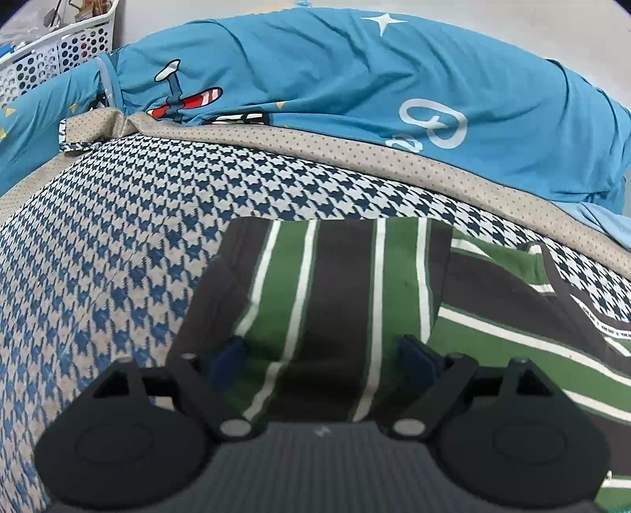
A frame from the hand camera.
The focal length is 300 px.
1. hey which is further back, the houndstooth cover near (118, 245) or the green striped shirt near (339, 300)
Tell me briefly.
The houndstooth cover.
2. Compute the depth difference, the spot at (246, 84) minus the spot at (422, 263). Roughly is fine. Answer in a sentence.
The spot at (246, 84) is farther by 125 mm.
3. At what distance from the camera does the spot at (415, 186) appear? Roughly is fine. Tell me briefly.
273 mm from the camera.
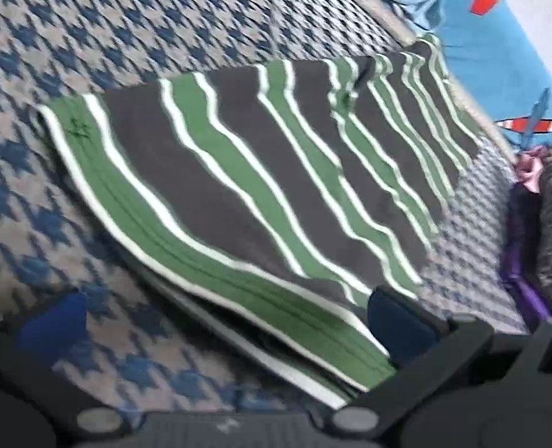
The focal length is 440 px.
4. hey which is further back, the spot at (255, 268) or the striped garment near (275, 186)
Tell me briefly.
The striped garment near (275, 186).
5. Compute the depth difference, the spot at (235, 21) minus the spot at (144, 391). Roughly is fine. Answer in a sentence.
The spot at (235, 21) is farther by 145 mm.
6. At what distance from the camera does the spot at (281, 235) appear? Roughly is fine. Tell me briefly.
228 mm from the camera.
